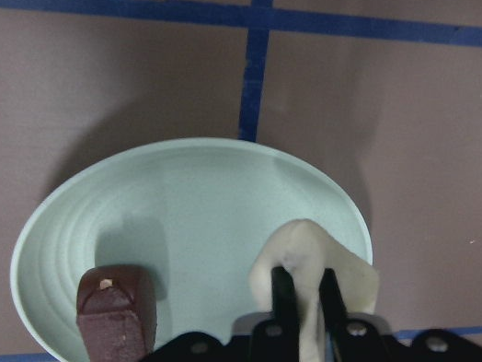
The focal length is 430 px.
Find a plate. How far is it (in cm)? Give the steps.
Location: (188, 209)
Endpoints: (11, 267), (362, 218)
Span in the image = √((362 - 11)² + (267 - 218)²) = 354 px
Physical span ≈ 18.0 cm
Distance from the camera = focal length · physical span / span in the image = 430 · 18.0 / 354 = 21.9 cm
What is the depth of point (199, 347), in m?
0.104
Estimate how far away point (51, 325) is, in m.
0.245
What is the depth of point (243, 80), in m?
0.207
